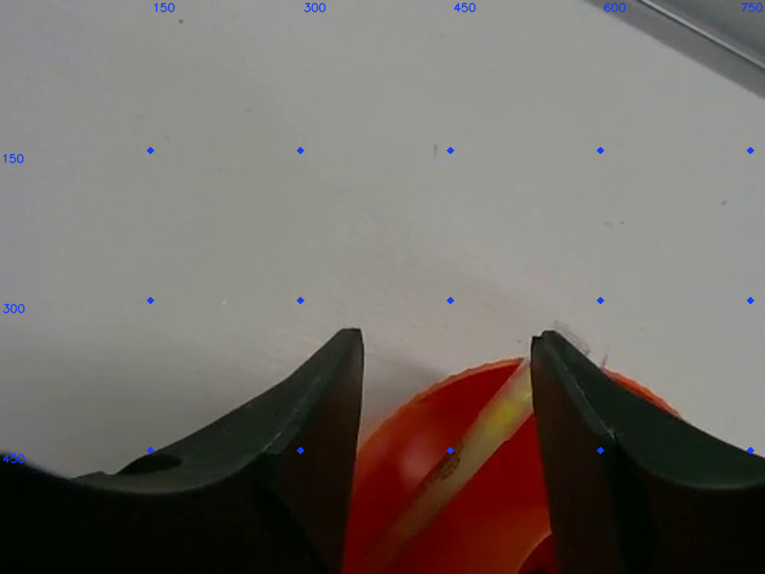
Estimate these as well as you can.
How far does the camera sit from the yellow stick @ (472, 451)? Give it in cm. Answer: ~17.5 cm
